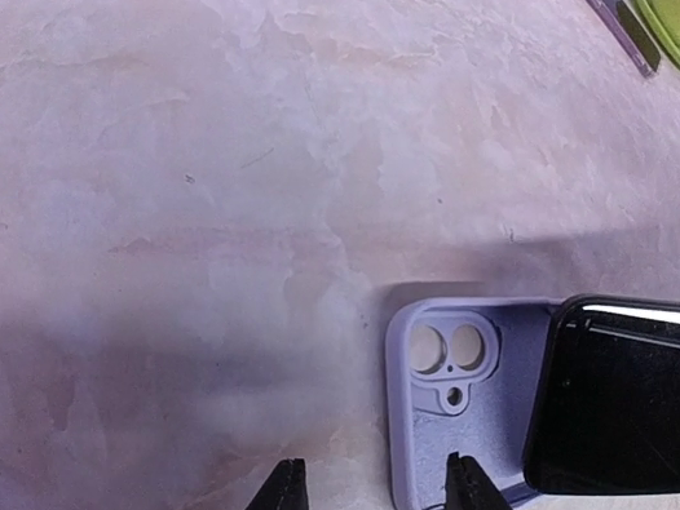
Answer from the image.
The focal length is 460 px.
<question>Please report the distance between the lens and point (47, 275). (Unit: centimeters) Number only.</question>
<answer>10.5</answer>
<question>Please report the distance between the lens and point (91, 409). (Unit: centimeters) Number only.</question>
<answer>10.1</answer>
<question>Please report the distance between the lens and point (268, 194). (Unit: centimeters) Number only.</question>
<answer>13.9</answer>
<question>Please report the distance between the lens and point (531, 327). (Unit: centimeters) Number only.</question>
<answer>16.7</answer>
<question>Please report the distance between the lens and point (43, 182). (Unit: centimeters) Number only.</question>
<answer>11.0</answer>
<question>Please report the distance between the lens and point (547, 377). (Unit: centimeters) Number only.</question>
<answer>12.7</answer>
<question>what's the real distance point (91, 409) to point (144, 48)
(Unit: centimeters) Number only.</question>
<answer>11.3</answer>
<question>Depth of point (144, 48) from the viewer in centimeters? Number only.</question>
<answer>13.4</answer>
